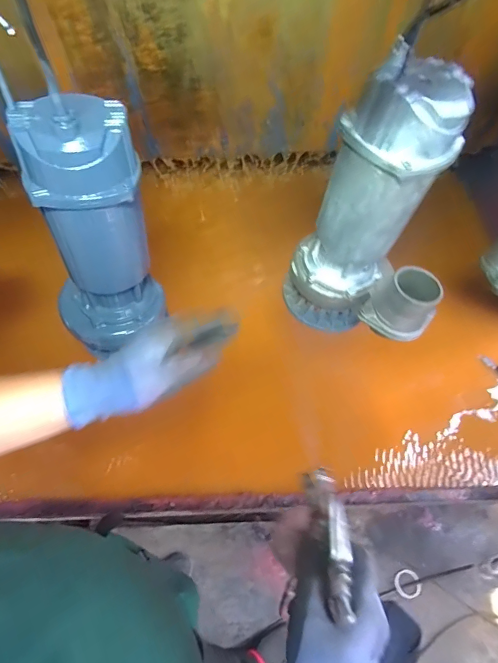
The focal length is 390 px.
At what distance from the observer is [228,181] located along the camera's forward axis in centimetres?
158.5

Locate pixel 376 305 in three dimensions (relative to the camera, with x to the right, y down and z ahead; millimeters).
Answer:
(196, -40, 599)

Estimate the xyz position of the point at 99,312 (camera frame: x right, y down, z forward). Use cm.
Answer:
(-23.9, -3.0, 62.3)

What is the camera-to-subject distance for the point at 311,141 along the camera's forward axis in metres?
1.29

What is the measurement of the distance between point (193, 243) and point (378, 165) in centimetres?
110.5

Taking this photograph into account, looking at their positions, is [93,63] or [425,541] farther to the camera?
[425,541]

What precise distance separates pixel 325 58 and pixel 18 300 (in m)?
1.24

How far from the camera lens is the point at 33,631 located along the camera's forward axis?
0.843ft

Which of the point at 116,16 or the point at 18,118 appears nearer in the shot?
the point at 18,118

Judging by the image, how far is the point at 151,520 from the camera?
1305mm

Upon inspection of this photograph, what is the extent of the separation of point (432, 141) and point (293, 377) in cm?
97.5

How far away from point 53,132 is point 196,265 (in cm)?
105.2

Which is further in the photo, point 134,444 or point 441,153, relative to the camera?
point 134,444

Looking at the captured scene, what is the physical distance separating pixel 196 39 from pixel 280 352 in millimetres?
936

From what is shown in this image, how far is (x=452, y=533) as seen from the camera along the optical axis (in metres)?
1.42

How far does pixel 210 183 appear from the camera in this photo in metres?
1.59

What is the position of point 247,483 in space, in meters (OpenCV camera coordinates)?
(-0.004, 0.464, 1.187)

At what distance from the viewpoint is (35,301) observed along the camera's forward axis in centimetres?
139.3

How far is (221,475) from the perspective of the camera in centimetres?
121.3

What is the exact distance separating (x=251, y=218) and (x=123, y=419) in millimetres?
855

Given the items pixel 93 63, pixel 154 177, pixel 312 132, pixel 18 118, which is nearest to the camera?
pixel 18 118

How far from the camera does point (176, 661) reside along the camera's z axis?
0.32 m

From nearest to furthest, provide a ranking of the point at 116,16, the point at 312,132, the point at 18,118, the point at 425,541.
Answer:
1. the point at 18,118
2. the point at 116,16
3. the point at 312,132
4. the point at 425,541
